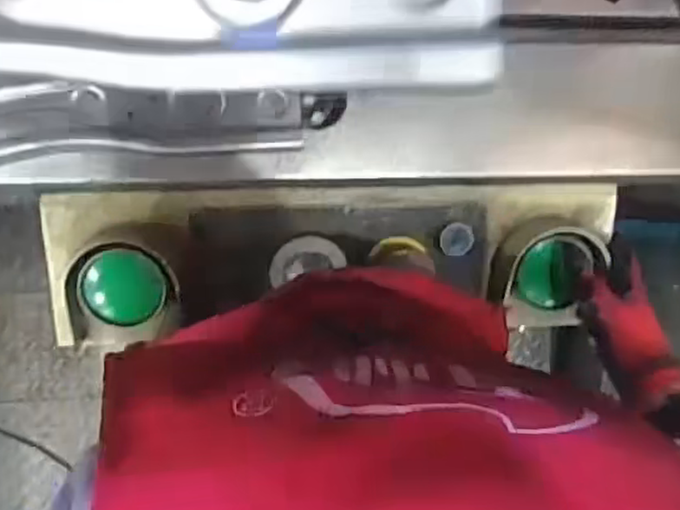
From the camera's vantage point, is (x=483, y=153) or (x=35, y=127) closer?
(x=35, y=127)

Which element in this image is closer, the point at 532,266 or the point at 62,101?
the point at 62,101

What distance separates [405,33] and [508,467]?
0.152m

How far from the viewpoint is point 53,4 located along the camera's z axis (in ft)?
0.762

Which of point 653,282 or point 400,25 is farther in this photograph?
point 653,282

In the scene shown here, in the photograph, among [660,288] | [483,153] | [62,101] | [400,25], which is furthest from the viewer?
[660,288]

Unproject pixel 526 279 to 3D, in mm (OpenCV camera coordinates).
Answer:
(171, 23, 615)

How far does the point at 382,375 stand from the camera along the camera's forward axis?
0.915 ft

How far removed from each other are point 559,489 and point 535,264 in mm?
401

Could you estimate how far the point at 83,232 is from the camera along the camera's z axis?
1.817 ft

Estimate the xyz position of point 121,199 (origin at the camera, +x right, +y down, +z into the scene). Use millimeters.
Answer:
(-180, -45, 548)

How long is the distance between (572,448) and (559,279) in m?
0.368

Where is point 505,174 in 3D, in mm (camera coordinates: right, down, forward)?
(142, -69, 576)

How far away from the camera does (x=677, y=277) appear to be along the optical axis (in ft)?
5.026

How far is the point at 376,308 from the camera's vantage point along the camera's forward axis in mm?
411

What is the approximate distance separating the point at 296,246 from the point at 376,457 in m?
0.368

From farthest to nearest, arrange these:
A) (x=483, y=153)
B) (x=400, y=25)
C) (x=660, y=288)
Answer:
(x=660, y=288) → (x=483, y=153) → (x=400, y=25)

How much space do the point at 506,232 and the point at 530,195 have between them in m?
0.038

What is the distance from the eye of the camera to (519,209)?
0.589 meters

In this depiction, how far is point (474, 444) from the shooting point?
0.763 feet

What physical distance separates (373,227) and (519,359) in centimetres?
31.2

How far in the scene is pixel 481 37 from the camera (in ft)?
0.738

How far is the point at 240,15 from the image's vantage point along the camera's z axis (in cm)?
22.6
